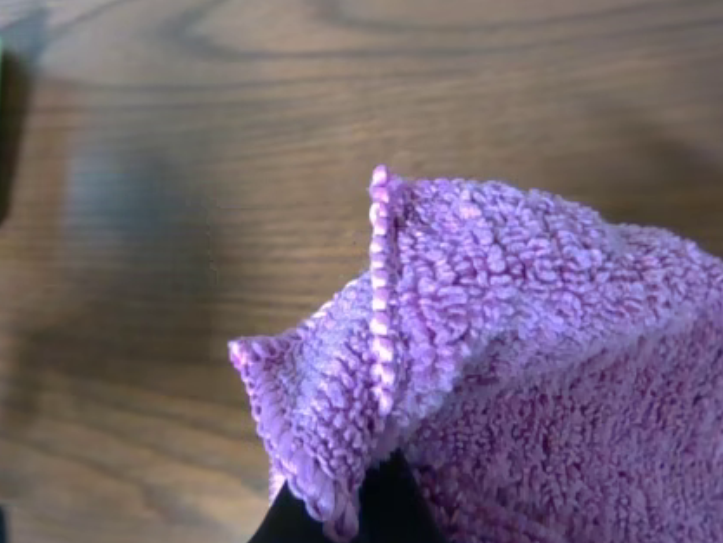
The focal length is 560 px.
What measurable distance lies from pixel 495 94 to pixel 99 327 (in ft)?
0.67

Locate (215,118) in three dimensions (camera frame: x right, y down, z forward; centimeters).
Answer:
(-7.4, -7.7, 28.0)

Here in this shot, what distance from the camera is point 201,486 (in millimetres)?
217

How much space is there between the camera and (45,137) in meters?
0.32

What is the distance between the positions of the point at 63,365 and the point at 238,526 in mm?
118

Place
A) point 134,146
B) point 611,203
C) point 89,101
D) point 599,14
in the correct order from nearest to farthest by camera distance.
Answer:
point 611,203 < point 599,14 < point 134,146 < point 89,101

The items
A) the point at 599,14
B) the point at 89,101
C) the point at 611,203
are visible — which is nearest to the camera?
the point at 611,203

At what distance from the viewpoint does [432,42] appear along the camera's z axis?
0.835ft

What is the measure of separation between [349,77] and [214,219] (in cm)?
9.2

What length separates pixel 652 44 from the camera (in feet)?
0.72

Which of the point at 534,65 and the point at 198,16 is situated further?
the point at 198,16

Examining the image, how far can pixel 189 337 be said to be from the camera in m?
0.24

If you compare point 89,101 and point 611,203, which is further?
point 89,101

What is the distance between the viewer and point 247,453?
0.22 meters

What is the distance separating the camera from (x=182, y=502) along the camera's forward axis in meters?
0.22

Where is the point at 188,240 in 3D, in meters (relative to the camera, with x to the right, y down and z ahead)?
(-0.081, -0.015, 0.260)

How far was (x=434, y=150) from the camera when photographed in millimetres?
235

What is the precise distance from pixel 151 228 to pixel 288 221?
2.91 inches

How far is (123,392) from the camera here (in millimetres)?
243

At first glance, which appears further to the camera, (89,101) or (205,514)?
(89,101)

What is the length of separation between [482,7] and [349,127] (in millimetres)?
81

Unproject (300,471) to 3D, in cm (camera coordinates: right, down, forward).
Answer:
(-0.7, 2.4, 6.9)

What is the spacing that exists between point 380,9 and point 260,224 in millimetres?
122
